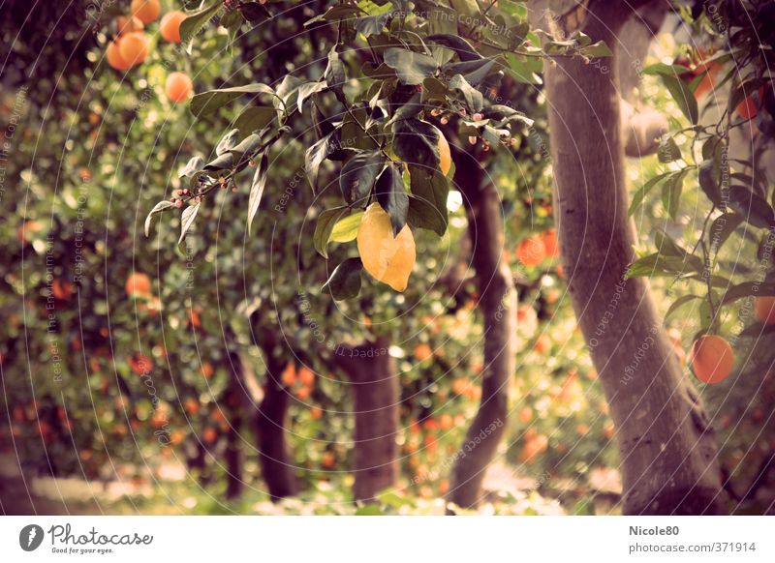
**Of the ripe orange at (711, 359) and the dark green leaf at (257, 188), which lies nearer to the camera?**
The dark green leaf, I think.

**Tell me the width of the ripe orange at (711, 359) in the real world. Give it in m.**
roughly 0.07 metres

**For a two-finger grasp, how wide is the lemon at (386, 249) in m?**
About 0.06 metres.

**Whats the length of the dark green leaf at (257, 188)
Give it in m.**
0.08 metres.

**Give the true size of the lemon at (386, 249) along its longest axis. Give it in m.**
That's around 0.09 metres.

